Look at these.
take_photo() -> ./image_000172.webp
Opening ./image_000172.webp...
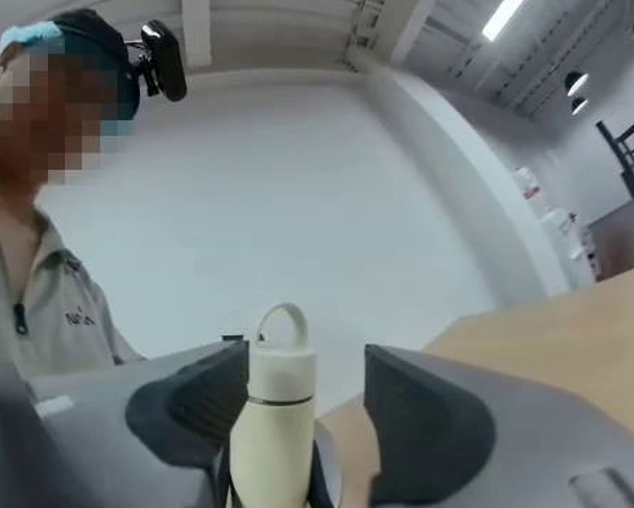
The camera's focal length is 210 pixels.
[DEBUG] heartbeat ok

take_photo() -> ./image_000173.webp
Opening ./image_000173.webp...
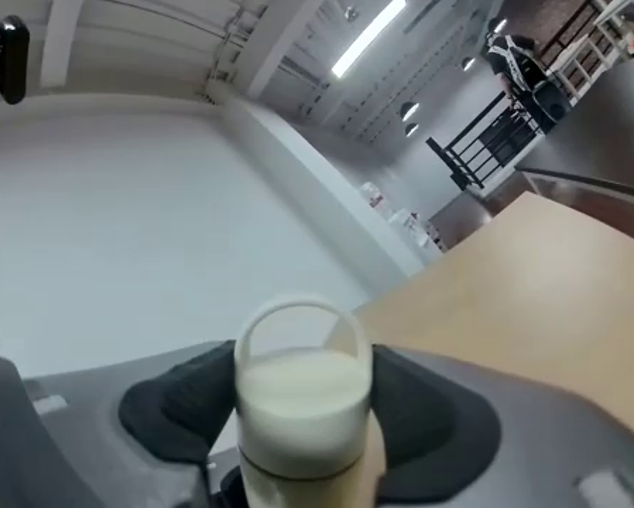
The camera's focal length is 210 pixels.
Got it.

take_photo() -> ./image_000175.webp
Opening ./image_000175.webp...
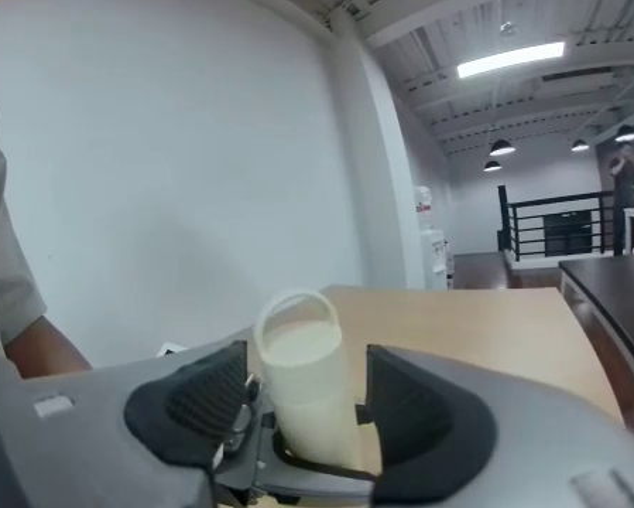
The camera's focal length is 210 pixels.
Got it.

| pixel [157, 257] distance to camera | 21.7 in. |
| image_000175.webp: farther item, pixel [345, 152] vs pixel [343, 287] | Pixel [345, 152]. |
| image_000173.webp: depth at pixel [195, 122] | 50.8 in. |
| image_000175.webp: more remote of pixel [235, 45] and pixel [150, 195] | Pixel [235, 45]. |
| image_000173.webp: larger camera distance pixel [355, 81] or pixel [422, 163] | Pixel [422, 163]. |
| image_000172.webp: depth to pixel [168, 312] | 26.1 in. |
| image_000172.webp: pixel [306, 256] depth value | 34.1 in. |
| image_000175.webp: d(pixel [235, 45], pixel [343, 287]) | 52.8 in. |
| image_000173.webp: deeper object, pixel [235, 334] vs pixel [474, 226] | Pixel [474, 226]. |
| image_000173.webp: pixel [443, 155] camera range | 133.4 in. |
